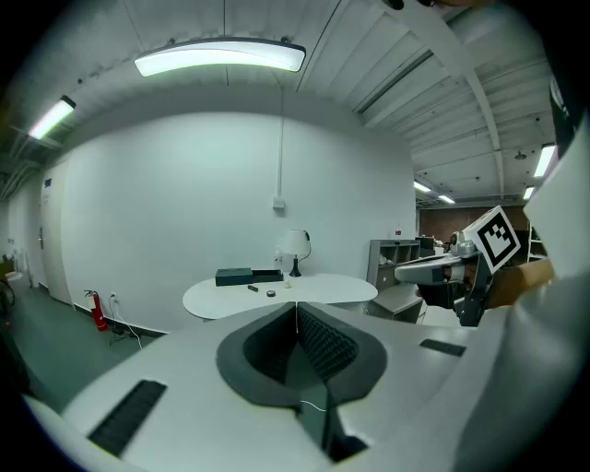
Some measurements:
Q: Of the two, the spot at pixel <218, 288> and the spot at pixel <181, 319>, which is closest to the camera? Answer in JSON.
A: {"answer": "spot at pixel <218, 288>"}
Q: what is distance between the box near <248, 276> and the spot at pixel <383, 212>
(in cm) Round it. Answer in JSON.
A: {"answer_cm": 154}
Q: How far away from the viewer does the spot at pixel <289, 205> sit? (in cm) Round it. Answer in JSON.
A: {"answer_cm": 114}
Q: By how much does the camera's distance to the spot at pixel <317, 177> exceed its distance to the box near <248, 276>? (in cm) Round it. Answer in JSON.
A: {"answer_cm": 32}
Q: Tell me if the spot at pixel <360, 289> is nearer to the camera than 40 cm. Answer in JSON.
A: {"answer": false}
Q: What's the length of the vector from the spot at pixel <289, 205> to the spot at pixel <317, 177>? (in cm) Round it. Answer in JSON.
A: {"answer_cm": 37}
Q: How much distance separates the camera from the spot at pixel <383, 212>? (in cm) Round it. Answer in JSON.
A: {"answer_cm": 143}
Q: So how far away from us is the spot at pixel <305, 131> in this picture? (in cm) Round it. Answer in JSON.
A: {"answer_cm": 113}
